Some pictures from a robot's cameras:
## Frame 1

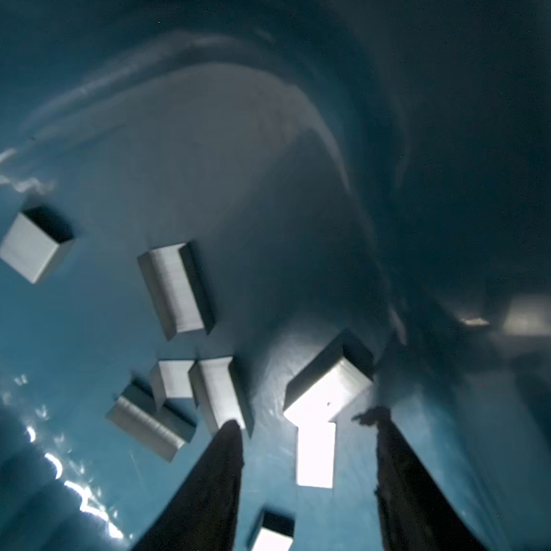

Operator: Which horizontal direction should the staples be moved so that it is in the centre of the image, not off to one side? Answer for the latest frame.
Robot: right
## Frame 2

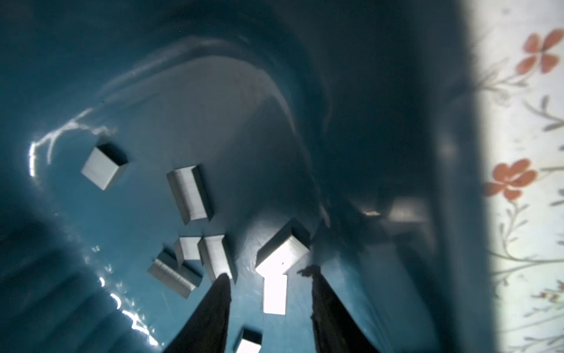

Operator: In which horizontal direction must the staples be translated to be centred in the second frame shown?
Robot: right
